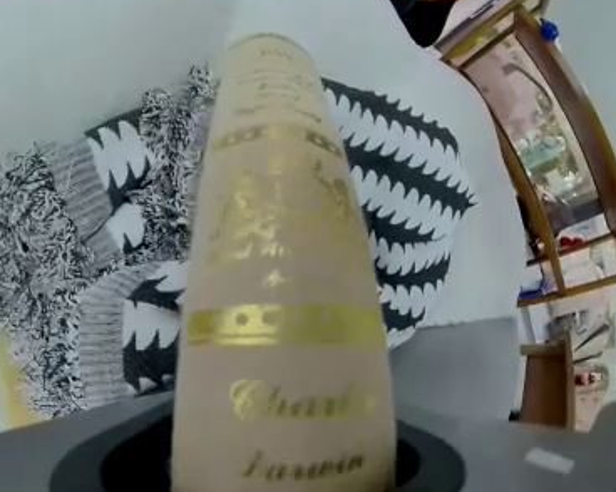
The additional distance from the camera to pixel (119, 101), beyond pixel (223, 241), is 69 mm.
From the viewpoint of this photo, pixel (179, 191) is 190 mm away.
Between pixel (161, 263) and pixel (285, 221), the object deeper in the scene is pixel (161, 263).
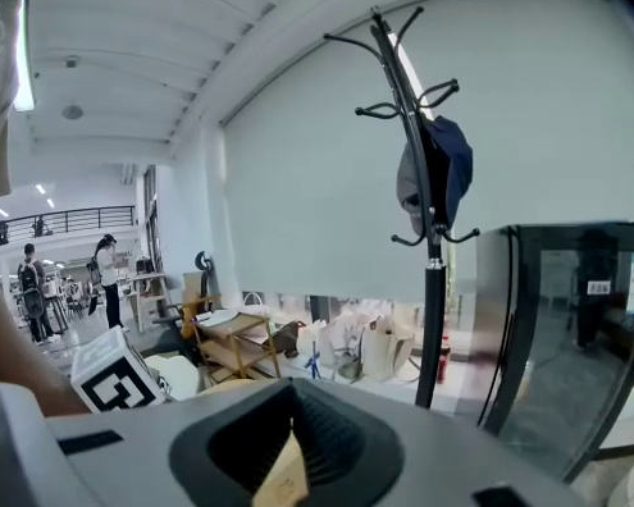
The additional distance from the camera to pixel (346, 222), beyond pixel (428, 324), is 673 mm.
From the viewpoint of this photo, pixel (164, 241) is 2817 mm away.
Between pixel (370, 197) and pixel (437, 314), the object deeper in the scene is pixel (370, 197).
